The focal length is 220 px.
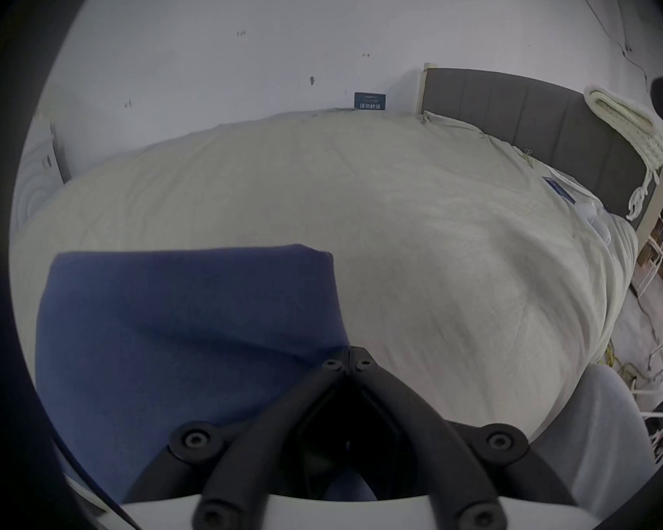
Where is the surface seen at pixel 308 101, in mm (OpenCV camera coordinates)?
(-127, -799, 895)

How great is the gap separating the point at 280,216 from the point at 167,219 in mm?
150

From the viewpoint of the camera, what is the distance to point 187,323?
5.03 inches

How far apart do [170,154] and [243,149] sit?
25.4cm

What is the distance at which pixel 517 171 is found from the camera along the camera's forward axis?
0.368m

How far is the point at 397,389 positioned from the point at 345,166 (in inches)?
12.82

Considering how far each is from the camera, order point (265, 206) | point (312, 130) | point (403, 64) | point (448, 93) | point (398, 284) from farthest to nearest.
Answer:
point (403, 64) → point (448, 93) → point (312, 130) → point (265, 206) → point (398, 284)

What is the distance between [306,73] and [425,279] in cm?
113.2

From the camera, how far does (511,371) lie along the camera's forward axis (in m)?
0.107

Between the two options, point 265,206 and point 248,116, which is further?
point 248,116

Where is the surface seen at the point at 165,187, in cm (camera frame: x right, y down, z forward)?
(-27.8, -12.2, 28.9)

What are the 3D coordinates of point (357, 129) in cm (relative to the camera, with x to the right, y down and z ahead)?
(6.5, -36.5, 52.4)

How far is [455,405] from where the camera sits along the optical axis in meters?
0.099

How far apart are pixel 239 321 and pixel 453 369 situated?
0.137m

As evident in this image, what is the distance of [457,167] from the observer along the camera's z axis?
35.5 centimetres

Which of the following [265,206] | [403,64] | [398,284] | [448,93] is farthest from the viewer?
[403,64]

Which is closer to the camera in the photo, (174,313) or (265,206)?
(174,313)

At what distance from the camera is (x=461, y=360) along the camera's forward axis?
4.71 inches

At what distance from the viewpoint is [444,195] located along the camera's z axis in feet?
0.896

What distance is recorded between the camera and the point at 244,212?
0.766ft

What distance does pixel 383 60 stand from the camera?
2.598 ft

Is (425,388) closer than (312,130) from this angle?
Yes

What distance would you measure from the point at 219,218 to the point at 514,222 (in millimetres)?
379
